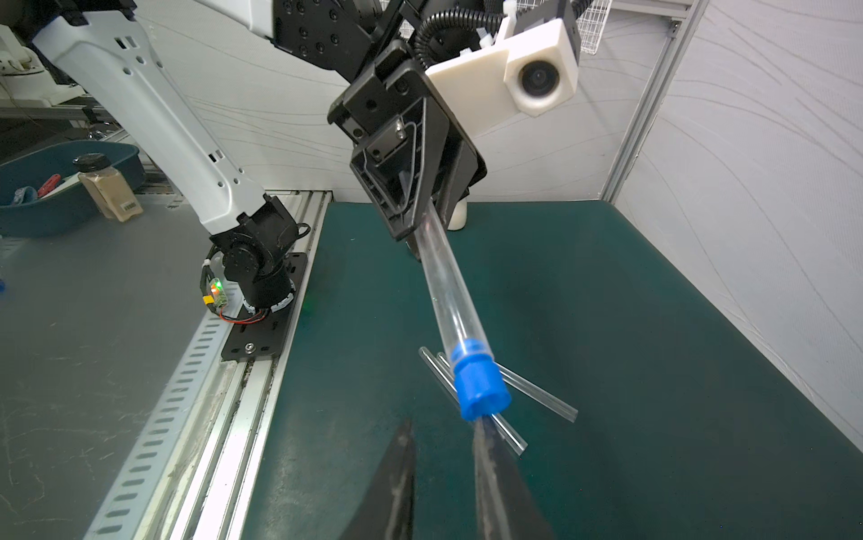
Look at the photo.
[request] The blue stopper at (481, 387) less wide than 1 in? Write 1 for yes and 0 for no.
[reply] 1
